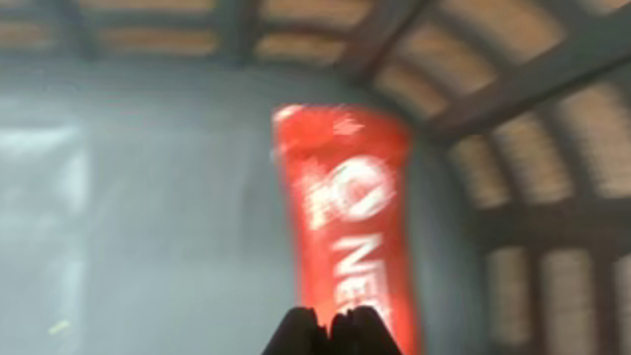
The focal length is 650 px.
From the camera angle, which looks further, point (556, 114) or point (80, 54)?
point (80, 54)

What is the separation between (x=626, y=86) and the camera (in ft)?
0.32

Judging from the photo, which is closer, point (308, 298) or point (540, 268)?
point (540, 268)

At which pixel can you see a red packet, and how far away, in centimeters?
[348,221], 15.6 centimeters

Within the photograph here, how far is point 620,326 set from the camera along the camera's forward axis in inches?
4.38

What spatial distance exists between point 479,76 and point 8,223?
0.11m

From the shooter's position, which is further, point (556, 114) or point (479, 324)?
point (479, 324)

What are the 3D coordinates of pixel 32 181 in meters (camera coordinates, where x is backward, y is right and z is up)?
(-0.157, -0.068, -0.001)

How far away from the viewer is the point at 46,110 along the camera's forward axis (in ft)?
0.51

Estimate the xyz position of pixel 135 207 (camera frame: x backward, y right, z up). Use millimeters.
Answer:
(-161, -44, -7)

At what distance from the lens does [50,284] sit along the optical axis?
158mm

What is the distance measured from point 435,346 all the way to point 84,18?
109mm

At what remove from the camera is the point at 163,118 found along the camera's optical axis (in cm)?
16.0

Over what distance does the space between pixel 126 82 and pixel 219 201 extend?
0.04 m

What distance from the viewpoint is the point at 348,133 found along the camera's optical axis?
15.8cm

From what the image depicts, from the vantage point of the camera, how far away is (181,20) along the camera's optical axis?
0.13 metres

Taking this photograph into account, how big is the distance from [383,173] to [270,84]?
0.04 meters

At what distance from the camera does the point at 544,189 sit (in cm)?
12.8
